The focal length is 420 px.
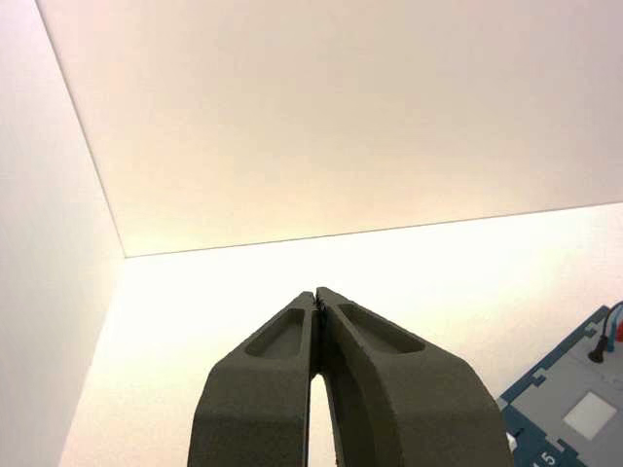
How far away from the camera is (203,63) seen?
0.56 m

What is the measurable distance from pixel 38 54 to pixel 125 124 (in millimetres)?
139

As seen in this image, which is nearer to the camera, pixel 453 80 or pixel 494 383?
pixel 494 383

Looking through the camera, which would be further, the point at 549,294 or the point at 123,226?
the point at 123,226

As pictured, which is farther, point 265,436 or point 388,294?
point 388,294

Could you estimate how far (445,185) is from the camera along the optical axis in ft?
2.34

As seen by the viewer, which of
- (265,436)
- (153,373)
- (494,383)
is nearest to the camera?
(265,436)

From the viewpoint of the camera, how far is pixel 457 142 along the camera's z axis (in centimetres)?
66.7

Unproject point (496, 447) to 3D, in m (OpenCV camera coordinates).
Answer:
(0.030, 0.035, 0.070)

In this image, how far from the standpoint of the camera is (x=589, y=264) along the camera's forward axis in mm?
661

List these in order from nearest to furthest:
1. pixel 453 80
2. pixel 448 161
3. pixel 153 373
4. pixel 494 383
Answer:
pixel 494 383
pixel 153 373
pixel 453 80
pixel 448 161

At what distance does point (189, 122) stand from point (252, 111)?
9.4 centimetres

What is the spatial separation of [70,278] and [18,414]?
0.601ft

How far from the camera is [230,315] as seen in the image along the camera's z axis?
24.64 inches

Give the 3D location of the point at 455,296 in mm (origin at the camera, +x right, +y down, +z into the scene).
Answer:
(206, 91, 621)

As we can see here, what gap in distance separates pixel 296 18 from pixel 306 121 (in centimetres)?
13.9

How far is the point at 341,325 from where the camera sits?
0.352ft

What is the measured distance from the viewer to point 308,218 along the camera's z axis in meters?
0.73

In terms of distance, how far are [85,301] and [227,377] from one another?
22.58 inches

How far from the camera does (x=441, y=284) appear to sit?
2.104ft

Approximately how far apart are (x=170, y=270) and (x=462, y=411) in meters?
0.70

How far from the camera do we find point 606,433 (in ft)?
1.28

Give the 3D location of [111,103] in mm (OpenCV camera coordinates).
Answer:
(-283, -184, 578)
